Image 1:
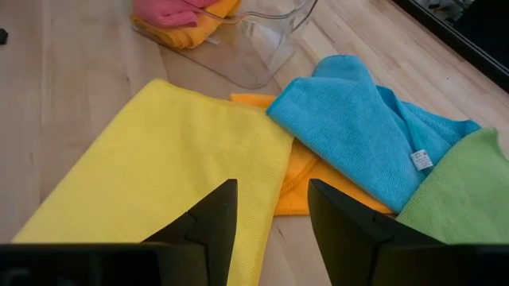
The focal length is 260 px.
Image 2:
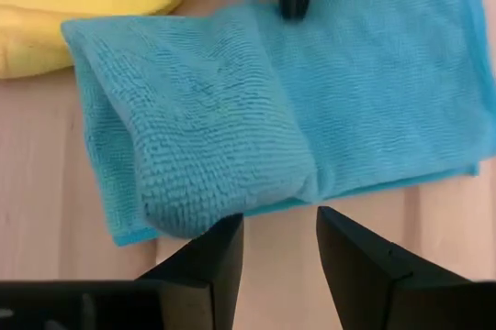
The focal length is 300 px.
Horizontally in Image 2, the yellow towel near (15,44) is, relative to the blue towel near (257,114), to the left.
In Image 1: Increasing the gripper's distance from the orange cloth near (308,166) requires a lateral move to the left.
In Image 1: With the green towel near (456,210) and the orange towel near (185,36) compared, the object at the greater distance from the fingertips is the orange towel.
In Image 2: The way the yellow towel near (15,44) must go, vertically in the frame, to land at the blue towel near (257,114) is down.
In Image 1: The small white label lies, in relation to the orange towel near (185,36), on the right side of it in the image.
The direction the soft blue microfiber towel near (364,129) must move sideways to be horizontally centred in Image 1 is left.
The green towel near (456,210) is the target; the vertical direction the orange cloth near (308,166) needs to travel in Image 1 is down.
